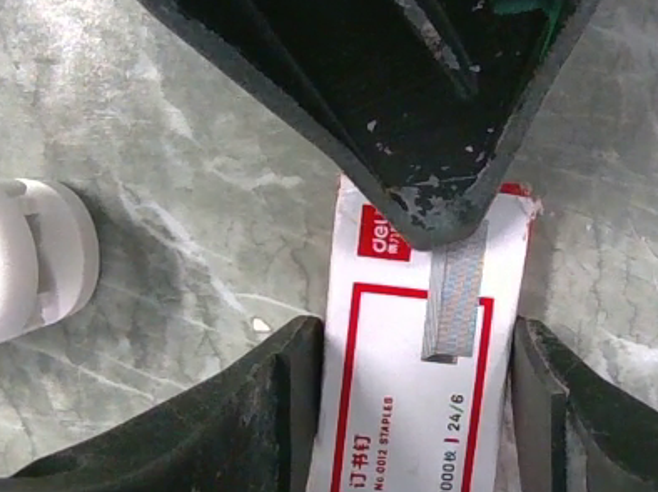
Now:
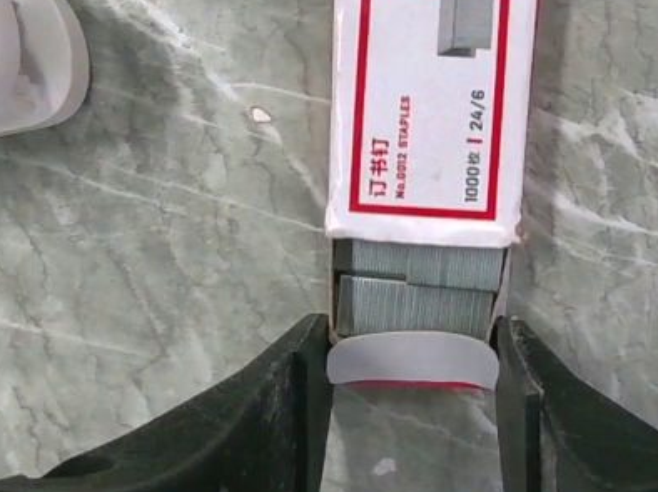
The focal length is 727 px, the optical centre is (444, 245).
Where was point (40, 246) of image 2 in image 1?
[31, 427]
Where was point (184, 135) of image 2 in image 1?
[184, 337]
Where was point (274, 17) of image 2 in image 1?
[282, 235]
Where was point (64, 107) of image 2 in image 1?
[72, 310]
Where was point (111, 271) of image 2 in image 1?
hidden
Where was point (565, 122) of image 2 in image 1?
hidden
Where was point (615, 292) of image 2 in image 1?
out of view
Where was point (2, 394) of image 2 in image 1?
out of view
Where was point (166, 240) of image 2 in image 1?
hidden
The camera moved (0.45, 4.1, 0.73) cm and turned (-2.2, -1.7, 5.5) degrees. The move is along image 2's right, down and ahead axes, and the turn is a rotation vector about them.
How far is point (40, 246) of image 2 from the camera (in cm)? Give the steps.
In image 1: (31, 427)
Lens distortion: small
Without the rotation = (31, 427) rotated by (2.2, 1.7, -5.5) degrees = (80, 432)
Parallax in y = 432 - 246 = 186 px
Pixels from centre = 432 - 245 = 187 px
Depth = (focal length * move down - pixels from centre * move ahead) / parallax = (727 * 4.1 - 187 * 0.73) / 186 = (2980.7 - 136.51) / 186 = 2844.19 / 186 = 15.3 cm
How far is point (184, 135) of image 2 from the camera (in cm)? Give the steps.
In image 1: (184, 337)
Lens distortion: small
Without the rotation = (184, 337) rotated by (2.2, 1.7, -5.5) degrees = (218, 331)
Parallax in y = 331 - 135 = 196 px
Pixels from centre = 331 - 245 = 86 px
Depth = (focal length * move down - pixels from centre * move ahead) / parallax = (727 * 4.1 - 86 * 0.73) / 196 = (2980.7 - 62.78) / 196 = 2917.92 / 196 = 14.9 cm
